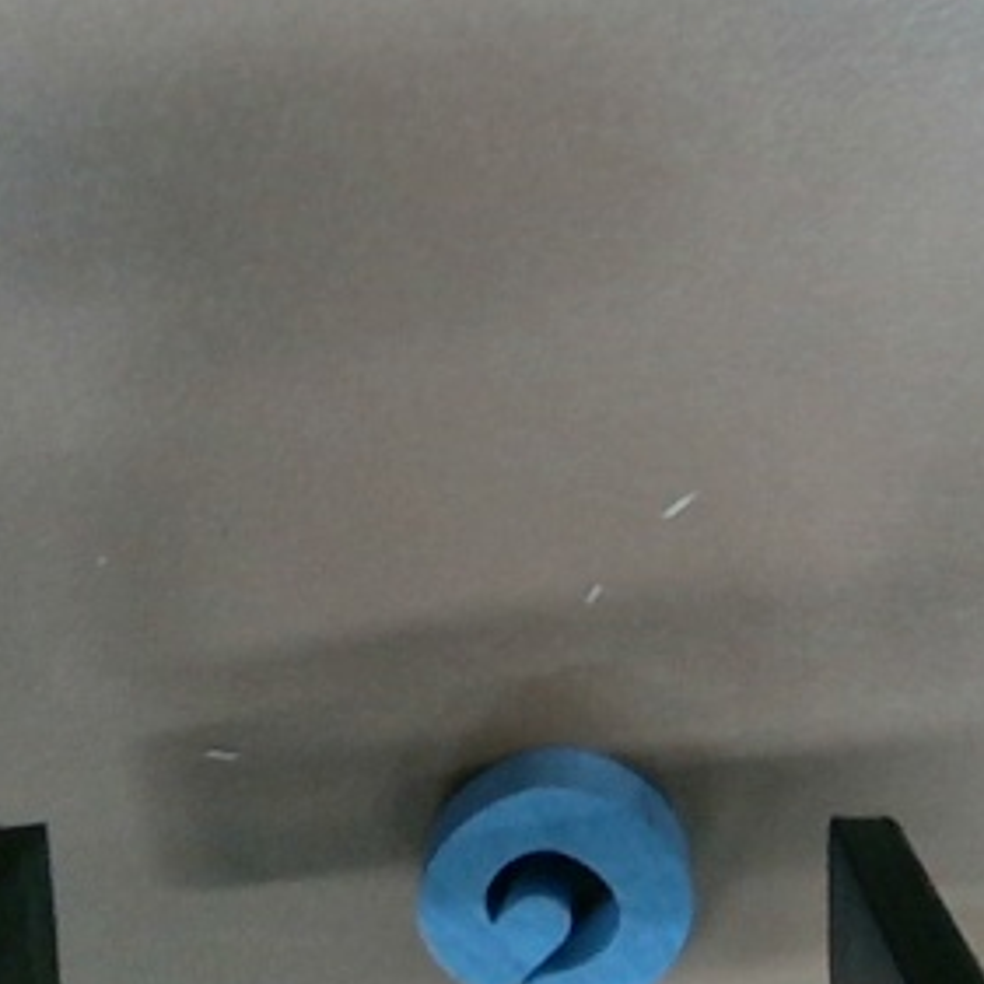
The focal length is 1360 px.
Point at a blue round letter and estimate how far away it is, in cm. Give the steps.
Pixel: (562, 887)
Endpoints: (434, 824), (684, 943)
Apparent size = √((684 − 434)² + (943 − 824)²) = 277 px
Actual size ≈ 3.2 cm
Depth = focal length × actual size / apparent size = 1360 × 3.2 / 277 = 15.7 cm
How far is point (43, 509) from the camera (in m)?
0.153
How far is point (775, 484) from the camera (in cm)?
15.0
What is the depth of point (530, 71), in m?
0.139
